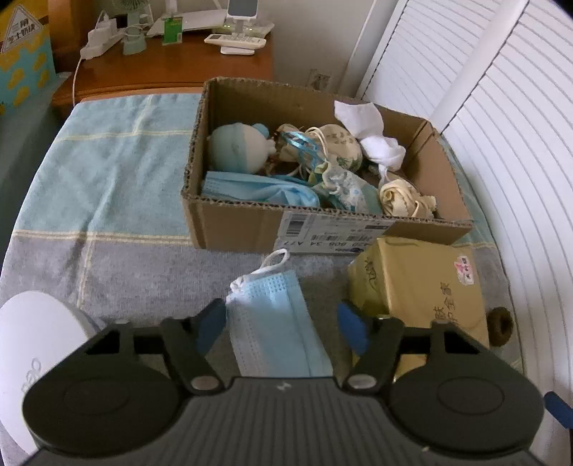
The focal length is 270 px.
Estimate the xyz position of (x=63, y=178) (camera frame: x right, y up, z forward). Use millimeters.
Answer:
(-229, 65, 200)

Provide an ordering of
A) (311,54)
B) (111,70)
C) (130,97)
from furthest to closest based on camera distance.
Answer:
(311,54) → (111,70) → (130,97)

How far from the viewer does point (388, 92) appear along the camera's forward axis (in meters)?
0.620

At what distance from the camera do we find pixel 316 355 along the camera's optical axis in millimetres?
157

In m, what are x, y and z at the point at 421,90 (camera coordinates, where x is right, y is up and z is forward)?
(0.313, 0.342, 0.477)

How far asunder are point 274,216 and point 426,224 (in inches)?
4.24

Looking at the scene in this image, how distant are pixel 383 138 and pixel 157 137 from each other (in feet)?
0.751

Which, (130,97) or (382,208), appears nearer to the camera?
(382,208)

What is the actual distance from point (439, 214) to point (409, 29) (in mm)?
616

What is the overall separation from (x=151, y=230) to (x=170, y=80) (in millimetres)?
350

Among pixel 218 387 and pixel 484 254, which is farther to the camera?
pixel 484 254

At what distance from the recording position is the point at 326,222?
0.163 m

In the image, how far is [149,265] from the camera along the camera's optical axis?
0.185 meters

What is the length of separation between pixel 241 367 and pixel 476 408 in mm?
129

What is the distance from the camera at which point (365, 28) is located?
59.9 centimetres

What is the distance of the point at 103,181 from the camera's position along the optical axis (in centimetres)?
20.8

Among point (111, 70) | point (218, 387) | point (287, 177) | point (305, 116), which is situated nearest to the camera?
point (218, 387)

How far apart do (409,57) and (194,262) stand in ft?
2.268

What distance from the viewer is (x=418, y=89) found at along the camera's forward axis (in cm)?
49.0

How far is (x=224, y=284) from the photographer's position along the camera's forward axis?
0.623 feet

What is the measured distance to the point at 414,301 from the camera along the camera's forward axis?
0.145m

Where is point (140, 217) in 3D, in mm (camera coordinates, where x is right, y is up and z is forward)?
(-120, 20, 201)

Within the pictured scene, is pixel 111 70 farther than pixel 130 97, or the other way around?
pixel 111 70
